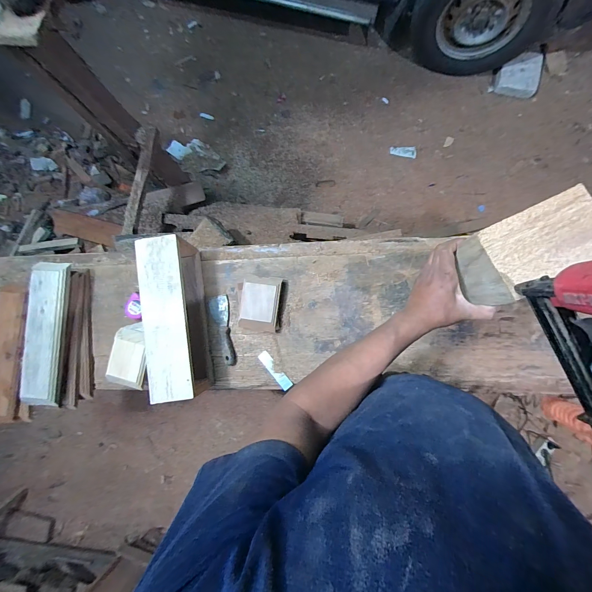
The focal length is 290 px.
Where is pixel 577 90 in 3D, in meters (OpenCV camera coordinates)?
(1.613, -1.179, 1.680)

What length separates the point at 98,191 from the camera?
1.653 metres

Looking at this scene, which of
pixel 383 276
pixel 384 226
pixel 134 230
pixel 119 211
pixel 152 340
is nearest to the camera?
pixel 152 340

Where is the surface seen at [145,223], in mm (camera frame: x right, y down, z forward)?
(-680, -325, 1323)

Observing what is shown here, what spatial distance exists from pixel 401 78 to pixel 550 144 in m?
0.894

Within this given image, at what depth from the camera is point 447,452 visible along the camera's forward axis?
0.296 metres

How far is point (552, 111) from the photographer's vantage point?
5.294 ft

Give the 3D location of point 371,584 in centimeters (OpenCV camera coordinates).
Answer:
(4.7, 17.7, 18.0)

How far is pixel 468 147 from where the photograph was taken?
1613 millimetres

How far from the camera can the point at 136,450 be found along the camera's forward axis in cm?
147.7

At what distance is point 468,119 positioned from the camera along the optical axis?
1.619 m

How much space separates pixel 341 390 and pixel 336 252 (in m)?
0.505

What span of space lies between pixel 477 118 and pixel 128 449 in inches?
99.93

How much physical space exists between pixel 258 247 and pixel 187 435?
3.720 feet

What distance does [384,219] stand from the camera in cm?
167.3

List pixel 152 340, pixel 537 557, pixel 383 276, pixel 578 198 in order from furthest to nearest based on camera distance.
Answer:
pixel 383 276
pixel 152 340
pixel 578 198
pixel 537 557

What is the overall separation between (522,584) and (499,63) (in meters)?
2.261

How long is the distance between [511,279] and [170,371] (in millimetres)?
714

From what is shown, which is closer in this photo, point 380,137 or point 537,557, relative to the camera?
point 537,557

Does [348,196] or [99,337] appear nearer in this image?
[99,337]

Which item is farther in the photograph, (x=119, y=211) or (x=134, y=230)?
(x=119, y=211)

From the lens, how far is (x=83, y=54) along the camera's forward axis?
191.1 centimetres

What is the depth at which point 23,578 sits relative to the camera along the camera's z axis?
4.140ft
